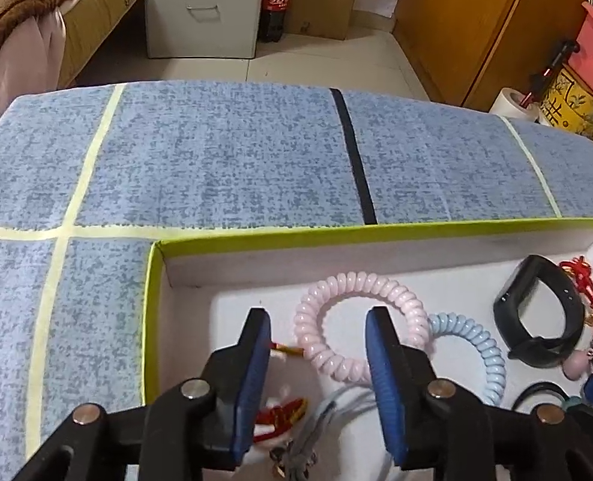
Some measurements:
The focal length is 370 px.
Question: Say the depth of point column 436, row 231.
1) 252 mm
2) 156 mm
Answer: 2) 156 mm

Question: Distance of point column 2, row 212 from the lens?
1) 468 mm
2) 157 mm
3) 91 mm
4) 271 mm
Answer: 2) 157 mm

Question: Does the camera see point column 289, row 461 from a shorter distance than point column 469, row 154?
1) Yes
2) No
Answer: 1) Yes

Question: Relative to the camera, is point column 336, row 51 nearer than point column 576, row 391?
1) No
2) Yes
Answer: 1) No

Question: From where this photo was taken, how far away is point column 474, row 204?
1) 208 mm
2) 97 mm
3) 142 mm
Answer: 1) 208 mm

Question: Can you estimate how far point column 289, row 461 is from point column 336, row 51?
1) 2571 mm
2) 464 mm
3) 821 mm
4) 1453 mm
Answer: 4) 1453 mm

